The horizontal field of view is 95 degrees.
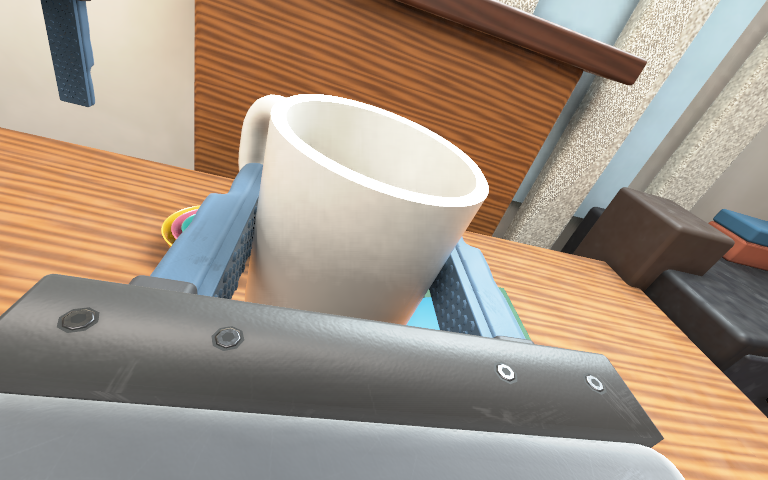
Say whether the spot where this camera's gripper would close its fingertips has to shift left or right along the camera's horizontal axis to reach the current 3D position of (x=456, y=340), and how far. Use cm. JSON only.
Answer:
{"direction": "right", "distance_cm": 2.9}

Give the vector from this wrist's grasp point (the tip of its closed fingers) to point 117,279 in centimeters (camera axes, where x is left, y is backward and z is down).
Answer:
(36.6, -35.0, 7.1)

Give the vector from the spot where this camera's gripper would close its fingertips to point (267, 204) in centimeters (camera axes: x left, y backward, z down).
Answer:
(1.8, 5.4, 0.5)

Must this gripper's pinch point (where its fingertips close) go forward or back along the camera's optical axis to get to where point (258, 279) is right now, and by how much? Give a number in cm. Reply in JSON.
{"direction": "back", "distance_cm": 4.0}

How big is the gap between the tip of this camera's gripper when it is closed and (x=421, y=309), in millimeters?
459

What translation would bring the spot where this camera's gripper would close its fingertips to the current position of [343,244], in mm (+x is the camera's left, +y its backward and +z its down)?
(-4, 64, 16)

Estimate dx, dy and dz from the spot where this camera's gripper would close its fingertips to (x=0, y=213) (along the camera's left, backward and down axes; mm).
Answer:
(572, -385, -26)

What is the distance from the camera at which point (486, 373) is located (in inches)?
2.59

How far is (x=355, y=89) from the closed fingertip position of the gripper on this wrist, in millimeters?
774

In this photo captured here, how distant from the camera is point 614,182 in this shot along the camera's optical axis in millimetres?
1254

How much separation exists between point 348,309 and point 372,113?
0.241 feet

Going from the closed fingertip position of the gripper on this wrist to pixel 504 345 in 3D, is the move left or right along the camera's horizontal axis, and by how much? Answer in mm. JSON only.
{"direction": "right", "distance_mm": 40}

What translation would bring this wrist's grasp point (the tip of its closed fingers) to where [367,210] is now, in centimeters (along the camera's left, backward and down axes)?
(-1.1, 7.0, 0.8)

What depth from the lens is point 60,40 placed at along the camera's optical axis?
0.25 m

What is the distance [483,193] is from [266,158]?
61mm

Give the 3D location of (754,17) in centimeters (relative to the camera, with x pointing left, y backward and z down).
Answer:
(-108.6, -102.9, -65.2)

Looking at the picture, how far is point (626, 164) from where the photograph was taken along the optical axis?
121.6 centimetres

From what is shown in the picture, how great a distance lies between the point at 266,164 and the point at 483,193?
6.1 centimetres

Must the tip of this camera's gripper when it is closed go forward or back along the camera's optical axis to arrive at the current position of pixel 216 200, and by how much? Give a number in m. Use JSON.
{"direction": "back", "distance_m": 0.044}

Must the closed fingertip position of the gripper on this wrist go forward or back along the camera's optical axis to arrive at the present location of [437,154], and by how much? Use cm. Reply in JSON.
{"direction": "back", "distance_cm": 2.1}
